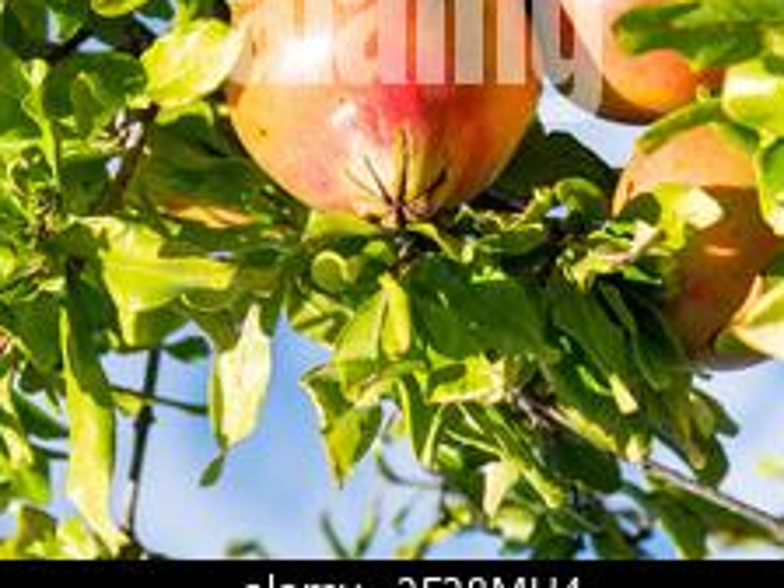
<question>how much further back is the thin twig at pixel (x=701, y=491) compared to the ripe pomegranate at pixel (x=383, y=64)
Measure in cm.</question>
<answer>My estimate is 13.4 centimetres.</answer>
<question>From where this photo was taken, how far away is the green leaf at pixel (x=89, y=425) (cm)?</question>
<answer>About 82.8 centimetres.</answer>
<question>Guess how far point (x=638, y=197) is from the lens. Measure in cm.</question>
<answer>80.3 centimetres, roughly.</answer>
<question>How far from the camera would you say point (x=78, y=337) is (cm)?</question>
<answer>It's roughly 82.4 centimetres from the lens.</answer>
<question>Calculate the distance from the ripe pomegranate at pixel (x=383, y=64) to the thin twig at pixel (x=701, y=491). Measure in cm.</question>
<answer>My estimate is 20.1 centimetres.</answer>
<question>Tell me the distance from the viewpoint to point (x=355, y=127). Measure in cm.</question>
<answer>77.6 centimetres from the camera.</answer>
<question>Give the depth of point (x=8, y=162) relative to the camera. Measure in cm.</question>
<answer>About 81.0 centimetres.</answer>
